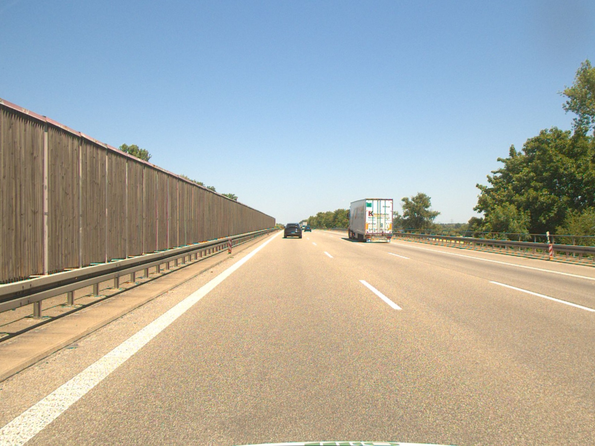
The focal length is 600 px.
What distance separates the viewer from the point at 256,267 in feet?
71.3

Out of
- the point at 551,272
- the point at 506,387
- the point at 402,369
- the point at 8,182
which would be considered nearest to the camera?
the point at 506,387

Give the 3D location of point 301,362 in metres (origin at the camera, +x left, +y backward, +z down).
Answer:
(-0.05, -6.69, 1.48)

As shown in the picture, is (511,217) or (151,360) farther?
(511,217)

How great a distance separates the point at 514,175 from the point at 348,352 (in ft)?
148

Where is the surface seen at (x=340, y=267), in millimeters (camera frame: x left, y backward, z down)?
(-1560, -21896, 1548)

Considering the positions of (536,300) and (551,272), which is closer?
(536,300)

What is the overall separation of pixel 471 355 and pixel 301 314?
3.89 meters

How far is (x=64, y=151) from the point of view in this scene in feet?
42.8

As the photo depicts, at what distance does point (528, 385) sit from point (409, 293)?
7917 mm

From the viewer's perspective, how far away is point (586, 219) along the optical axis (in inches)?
1385

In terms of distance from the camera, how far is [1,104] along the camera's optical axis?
1019 centimetres

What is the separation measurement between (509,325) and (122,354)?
5.77 meters

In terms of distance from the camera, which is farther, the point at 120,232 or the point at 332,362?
the point at 120,232

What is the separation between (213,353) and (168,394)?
173cm

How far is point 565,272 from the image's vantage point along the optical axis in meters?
20.4

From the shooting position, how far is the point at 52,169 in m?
12.4

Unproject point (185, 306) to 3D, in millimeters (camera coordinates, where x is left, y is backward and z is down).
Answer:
(2058, -11143, 1469)

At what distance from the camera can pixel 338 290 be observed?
1404 centimetres

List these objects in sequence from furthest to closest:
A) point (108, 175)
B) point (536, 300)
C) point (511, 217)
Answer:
1. point (511, 217)
2. point (108, 175)
3. point (536, 300)

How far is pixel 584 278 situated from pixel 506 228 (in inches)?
1096

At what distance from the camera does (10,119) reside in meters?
10.5

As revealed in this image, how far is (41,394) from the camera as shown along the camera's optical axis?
5525 millimetres
